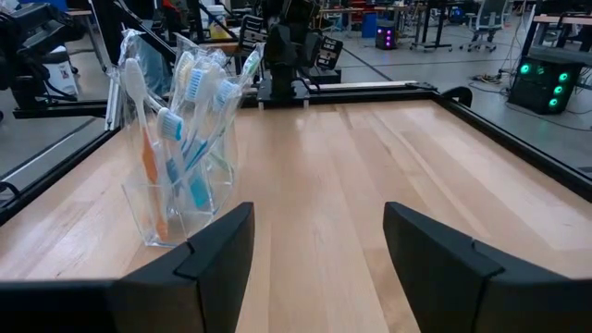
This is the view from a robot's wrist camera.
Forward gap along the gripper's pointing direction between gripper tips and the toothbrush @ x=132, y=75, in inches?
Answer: Along the tool axis, the toothbrush @ x=132, y=75 sits beyond the tool tip by 5.5 in.
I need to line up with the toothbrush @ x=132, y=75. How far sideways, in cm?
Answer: The arm's lateral step to align the jaws with the toothbrush @ x=132, y=75 is 13.4 cm left.
